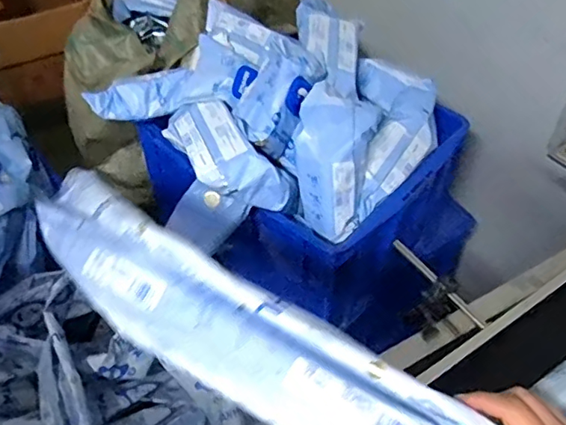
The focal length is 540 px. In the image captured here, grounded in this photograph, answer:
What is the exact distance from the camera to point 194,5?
145.9cm

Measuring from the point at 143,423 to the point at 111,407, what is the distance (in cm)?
8.2

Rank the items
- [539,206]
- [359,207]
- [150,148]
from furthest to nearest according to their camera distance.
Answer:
[539,206], [150,148], [359,207]

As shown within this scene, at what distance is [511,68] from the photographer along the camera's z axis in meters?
1.269

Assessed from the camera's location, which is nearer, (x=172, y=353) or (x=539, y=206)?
(x=172, y=353)

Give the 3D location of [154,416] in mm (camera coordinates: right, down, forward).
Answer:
(-284, 451, 1180)

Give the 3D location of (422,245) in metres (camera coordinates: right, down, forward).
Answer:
(0.349, 0.084, 1.360)

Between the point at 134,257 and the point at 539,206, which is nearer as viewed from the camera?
the point at 134,257

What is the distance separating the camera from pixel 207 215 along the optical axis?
3.212 feet

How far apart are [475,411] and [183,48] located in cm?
130.8

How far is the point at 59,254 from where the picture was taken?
634 mm

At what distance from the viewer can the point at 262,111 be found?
94.0cm

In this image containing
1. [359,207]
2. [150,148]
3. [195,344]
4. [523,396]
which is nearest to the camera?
[523,396]

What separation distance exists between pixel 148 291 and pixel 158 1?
1210mm

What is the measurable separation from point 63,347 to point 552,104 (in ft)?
3.769

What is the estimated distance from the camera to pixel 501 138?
1341 millimetres

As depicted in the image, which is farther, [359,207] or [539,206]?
[539,206]

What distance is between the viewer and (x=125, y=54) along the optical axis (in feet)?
5.029

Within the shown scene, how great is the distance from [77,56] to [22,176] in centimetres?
39.6

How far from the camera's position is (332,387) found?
1.423 ft

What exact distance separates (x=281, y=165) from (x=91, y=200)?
444mm

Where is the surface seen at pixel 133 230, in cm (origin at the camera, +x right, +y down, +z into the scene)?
(-14.9, 1.8, 53.3)

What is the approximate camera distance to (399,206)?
3.265 feet
